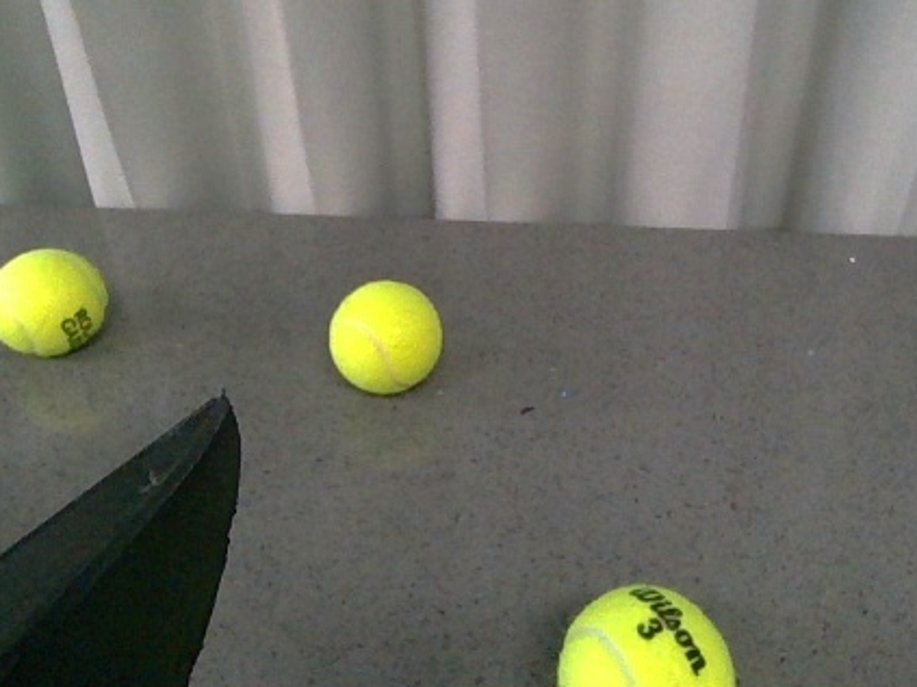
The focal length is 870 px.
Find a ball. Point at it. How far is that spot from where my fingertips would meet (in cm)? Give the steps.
Where the fingertips would meet: at (582, 429), depth ~ 10.0 cm
Ball: at (647, 675), depth ~ 30.7 cm
Forward = object depth - fingertip depth = 30.7 - 10.0 = 20.7 cm
Right of the fingertips ~ 4.0 cm
Down from the fingertips ~ 13.5 cm
Total distance = sqrt(forward**2 + right**2 + down**2) = sqrt(20.7**2 + 4.0**2 + 13.5**2) = 25.0 cm
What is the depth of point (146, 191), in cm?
73.4
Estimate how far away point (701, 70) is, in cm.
65.1
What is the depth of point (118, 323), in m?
0.593
